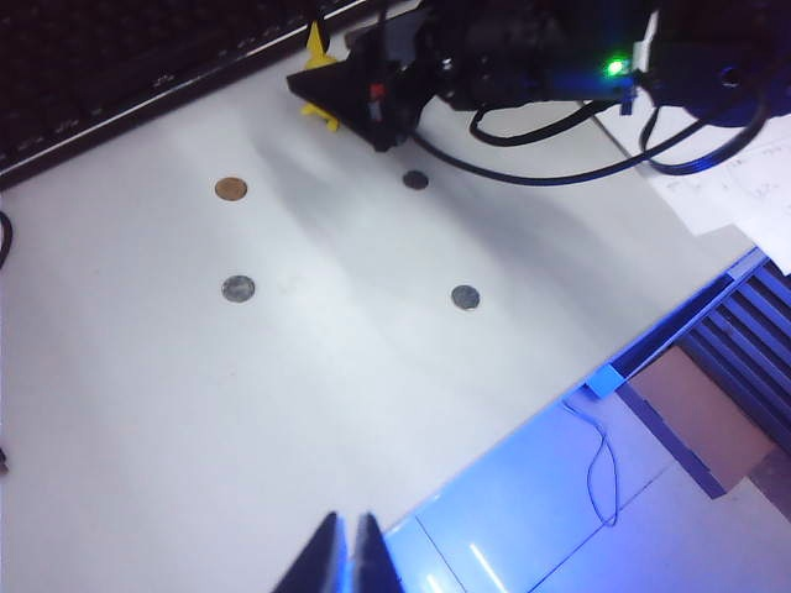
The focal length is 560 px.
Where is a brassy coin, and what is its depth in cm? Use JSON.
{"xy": [231, 188], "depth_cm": 37.6}
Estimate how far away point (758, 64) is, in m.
0.242
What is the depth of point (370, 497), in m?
0.283
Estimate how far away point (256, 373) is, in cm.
30.9
